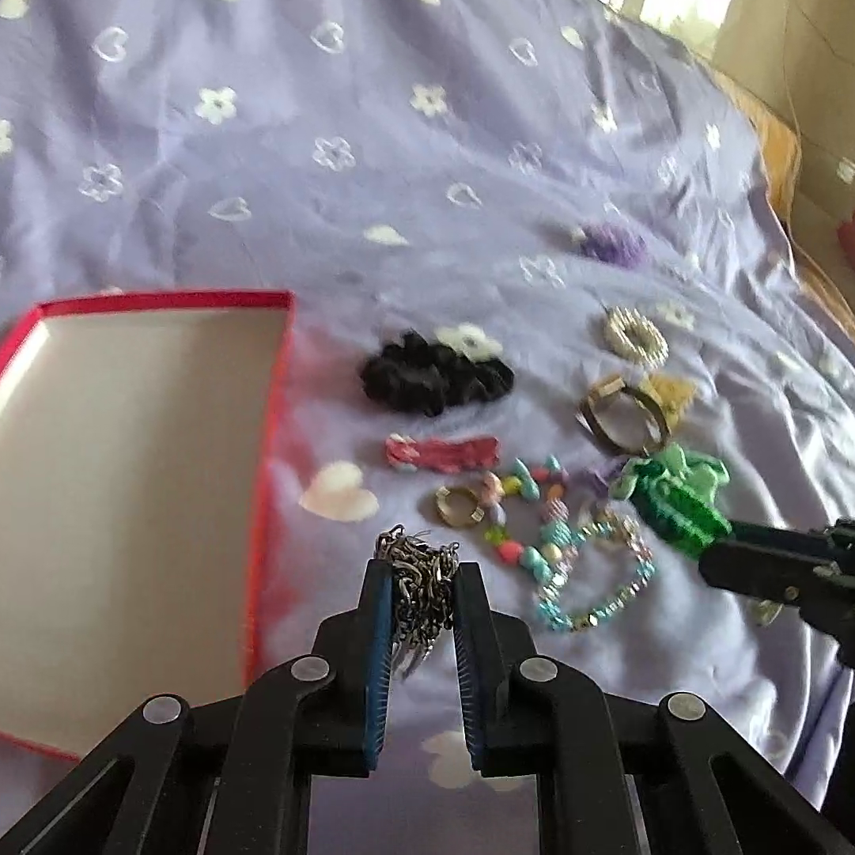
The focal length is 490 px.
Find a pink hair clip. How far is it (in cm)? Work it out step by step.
Location: (444, 452)
Edges: (383, 454), (498, 456)
Apparent size = √((498 - 383)² + (456 - 454)²) = 115 px
True size ≈ 6.0 cm
Depth = focal length × true size / apparent size = 490 × 6.0 / 115 = 25.6 cm
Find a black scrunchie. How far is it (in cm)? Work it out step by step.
Location: (436, 380)
Edges: (364, 361), (503, 397)
Apparent size = √((503 - 364)² + (397 - 361)²) = 144 px
True size ≈ 8.5 cm
Depth = focal length × true size / apparent size = 490 × 8.5 / 144 = 28.9 cm
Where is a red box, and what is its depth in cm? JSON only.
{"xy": [72, 494], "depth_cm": 21.2}
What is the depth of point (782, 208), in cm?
90.0
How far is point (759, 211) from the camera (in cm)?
64.5
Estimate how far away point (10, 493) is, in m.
0.20
